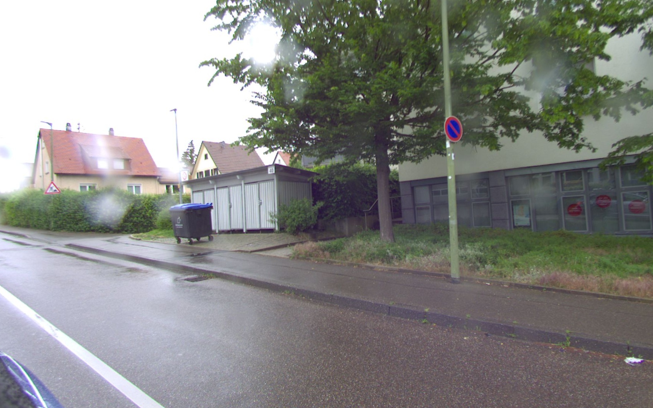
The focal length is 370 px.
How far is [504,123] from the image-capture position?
978cm

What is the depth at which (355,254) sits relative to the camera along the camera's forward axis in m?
8.05

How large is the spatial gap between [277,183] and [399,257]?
6251 millimetres

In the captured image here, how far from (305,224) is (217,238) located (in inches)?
155

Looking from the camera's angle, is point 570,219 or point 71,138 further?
point 71,138

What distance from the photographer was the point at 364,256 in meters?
7.99

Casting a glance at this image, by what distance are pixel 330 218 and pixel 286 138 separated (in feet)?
16.5

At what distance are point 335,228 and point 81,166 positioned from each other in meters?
37.0

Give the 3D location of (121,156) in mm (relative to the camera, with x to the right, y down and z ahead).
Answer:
(-23490, -5250, 42849)

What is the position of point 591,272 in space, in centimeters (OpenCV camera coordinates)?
(412, 103, 581)

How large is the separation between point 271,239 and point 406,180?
17.0 feet

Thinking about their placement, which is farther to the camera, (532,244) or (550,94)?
(532,244)

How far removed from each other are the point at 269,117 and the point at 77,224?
16.9 m

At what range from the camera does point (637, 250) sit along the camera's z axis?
6.99m

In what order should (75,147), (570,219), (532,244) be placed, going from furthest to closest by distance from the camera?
(75,147) → (570,219) → (532,244)

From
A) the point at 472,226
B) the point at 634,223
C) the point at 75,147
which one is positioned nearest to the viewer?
the point at 634,223

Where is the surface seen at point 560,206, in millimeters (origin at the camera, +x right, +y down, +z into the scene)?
(6742, 84, 10725)

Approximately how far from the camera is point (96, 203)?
69.1ft

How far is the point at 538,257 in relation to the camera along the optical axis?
7098mm

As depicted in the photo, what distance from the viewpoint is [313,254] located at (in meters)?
8.57

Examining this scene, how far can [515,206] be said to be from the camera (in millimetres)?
11459

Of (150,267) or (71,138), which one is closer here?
(150,267)

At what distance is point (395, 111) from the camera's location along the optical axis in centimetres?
731
